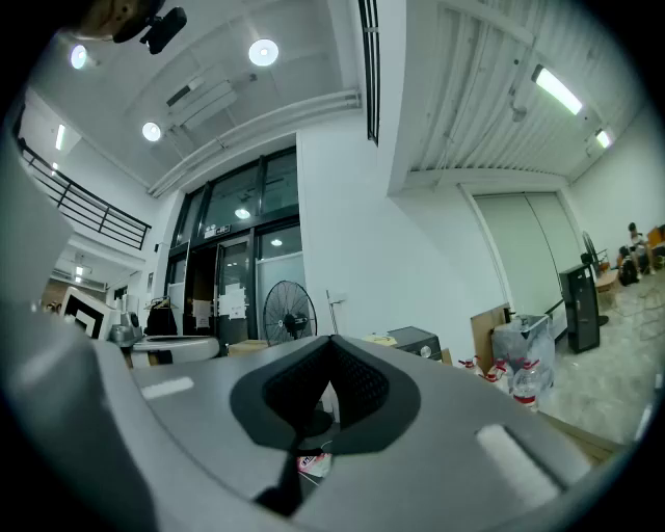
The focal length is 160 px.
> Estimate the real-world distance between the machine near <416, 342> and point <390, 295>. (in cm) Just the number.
80.2
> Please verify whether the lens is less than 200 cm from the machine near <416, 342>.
yep
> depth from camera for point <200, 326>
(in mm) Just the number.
2259
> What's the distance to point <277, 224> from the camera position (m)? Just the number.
2.336
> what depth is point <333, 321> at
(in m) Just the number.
1.528
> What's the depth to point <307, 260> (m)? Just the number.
1.770
